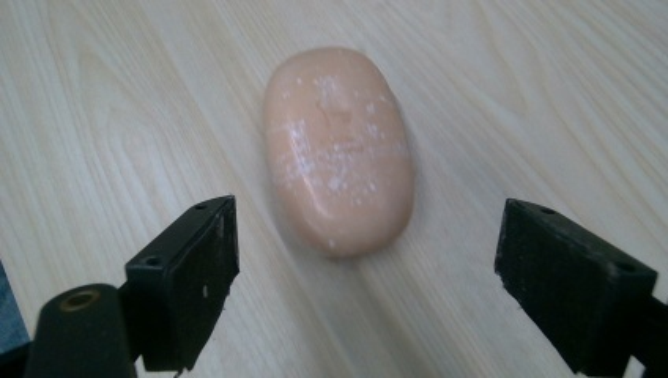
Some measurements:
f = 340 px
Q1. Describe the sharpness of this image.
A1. Slightly soft and grainy

Q2. How far away does the spot at (468, 33) sit from the point where this was shot? No need to be exact.
A2. Somewhere near 7 inches.

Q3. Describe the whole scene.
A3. A smooth, rounded, peach-colored object that looks like a bar of soap, with whitish specks on top, lies on a light wood-grain surface. Two black gripper fingers reach in from the lower left and lower right. A small patch of blue shows at the left edge.

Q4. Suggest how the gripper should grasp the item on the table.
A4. Gently, across its narrower sides

Q5. What's the distance from my viewpoint to the spot at (489, 93)? No need to be exact.
A5. Estimated at 7 inches.

Q6. Is the separation between the soap at (339, 148) and the camera under 8 inches?
A6. yep

